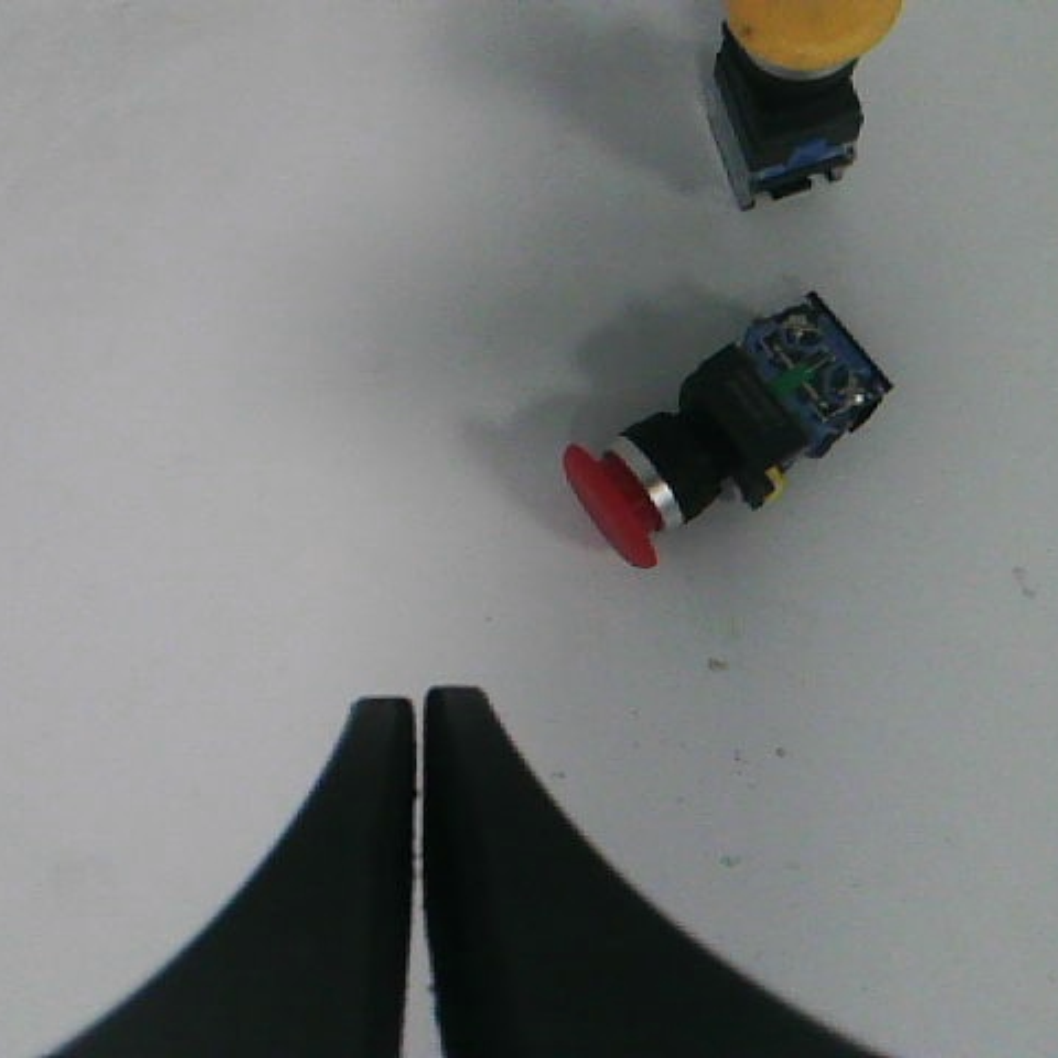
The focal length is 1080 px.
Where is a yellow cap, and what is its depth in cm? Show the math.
Location: (796, 34)
Edges: (737, 36), (882, 36)
Size in the image = 882 - 737 = 145 px
True size: about 3.2 cm
Distance from the camera = focal length * true size / size in the image = 1080 * 3.2 / 145 = 23.8 cm
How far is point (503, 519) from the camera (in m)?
0.32
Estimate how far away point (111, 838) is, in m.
0.32
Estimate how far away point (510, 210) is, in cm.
33.4
